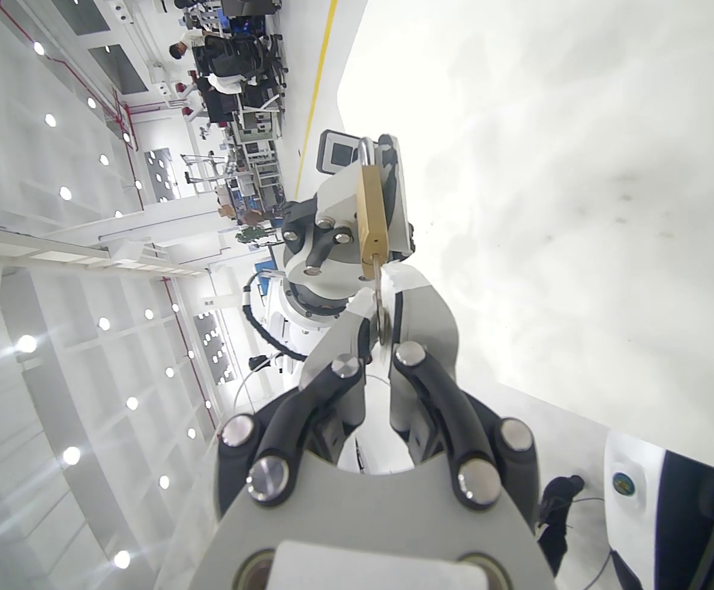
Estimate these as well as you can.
At what distance from the camera does the padlock at (x=371, y=215) appear? No need to be exact. Tell me briefly. -> Maybe 121mm.
Please estimate how far the spot at (x=686, y=334) lies from the padlock at (x=371, y=215). No need to be exact. Answer in a sentence. -> It comes to 240mm.
Less than 250mm from the camera: is that where the spot at (x=399, y=304) is? Return a boolean. -> True
From where the camera sits, does the spot at (x=439, y=175) lie nearer than the spot at (x=686, y=334)? Return a boolean. -> False
Would you say the spot at (x=204, y=402) is behind the spot at (x=662, y=305), depth-wise, from the camera's view? Return a boolean. -> True
How far is the spot at (x=196, y=129) from me, looking through this camera? No need to be exact. Tell me briefly. -> 5805mm or so.
